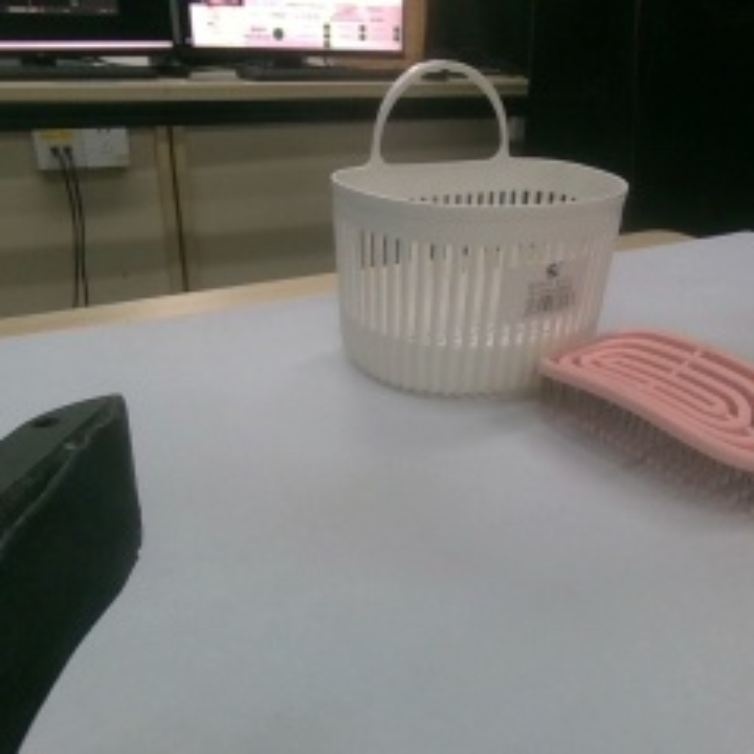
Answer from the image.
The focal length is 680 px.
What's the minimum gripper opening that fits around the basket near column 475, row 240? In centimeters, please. About 16.1 cm.
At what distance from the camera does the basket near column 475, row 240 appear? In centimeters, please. Its depth is about 31.2 cm.
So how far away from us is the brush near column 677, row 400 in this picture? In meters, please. It's about 0.292 m away.
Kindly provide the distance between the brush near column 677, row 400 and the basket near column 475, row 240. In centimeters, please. About 11.3 cm.
